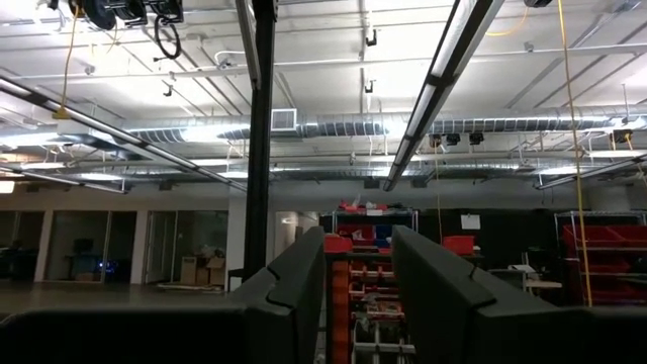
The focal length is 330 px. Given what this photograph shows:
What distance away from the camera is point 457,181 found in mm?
5159

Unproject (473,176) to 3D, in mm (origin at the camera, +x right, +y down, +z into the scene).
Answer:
(2325, -107, 5070)

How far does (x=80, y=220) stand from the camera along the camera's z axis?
5314 mm

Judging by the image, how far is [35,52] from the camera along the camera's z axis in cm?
306.6

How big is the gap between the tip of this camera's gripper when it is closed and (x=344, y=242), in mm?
2607

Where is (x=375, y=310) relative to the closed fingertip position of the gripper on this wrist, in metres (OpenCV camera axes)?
(0.330, 0.843, 2.078)

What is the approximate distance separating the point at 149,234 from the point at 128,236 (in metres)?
0.32

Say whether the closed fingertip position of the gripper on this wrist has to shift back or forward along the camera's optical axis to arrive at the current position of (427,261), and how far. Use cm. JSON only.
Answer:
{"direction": "back", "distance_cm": 3.4}

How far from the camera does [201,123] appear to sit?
3.97 meters

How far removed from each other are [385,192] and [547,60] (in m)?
2.80

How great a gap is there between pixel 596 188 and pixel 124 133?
6.84 meters

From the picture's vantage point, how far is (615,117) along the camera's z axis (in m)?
3.57

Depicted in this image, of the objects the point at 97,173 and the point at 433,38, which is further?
the point at 97,173

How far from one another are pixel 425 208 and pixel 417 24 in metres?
3.02

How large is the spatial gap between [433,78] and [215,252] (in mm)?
4530

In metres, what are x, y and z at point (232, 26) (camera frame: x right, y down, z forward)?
(-0.793, -1.333, 2.752)

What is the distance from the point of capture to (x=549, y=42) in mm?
2837

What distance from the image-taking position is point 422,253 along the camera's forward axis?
0.08 m

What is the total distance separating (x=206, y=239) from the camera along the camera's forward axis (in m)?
5.42

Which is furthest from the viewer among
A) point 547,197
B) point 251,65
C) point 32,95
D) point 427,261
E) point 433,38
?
point 547,197

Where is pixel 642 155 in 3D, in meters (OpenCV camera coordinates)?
(4.028, -0.356, 4.080)

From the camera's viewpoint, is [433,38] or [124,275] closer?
[433,38]

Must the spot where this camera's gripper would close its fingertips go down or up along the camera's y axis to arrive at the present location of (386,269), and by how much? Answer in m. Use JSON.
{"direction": "down", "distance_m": 0.580}

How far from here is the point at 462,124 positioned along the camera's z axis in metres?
3.74

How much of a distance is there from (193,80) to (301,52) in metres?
1.28

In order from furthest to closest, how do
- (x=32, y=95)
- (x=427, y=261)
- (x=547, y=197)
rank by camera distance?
(x=547, y=197) → (x=32, y=95) → (x=427, y=261)

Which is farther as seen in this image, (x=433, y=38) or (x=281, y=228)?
(x=281, y=228)
